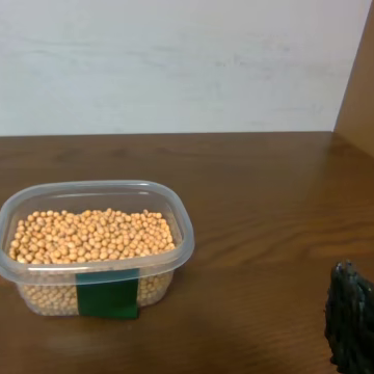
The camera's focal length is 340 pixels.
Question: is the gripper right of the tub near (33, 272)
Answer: yes

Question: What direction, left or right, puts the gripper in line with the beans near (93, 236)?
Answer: left

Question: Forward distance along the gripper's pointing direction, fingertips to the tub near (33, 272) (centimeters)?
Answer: 11.4

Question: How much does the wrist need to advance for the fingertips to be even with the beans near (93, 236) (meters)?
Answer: 0.164

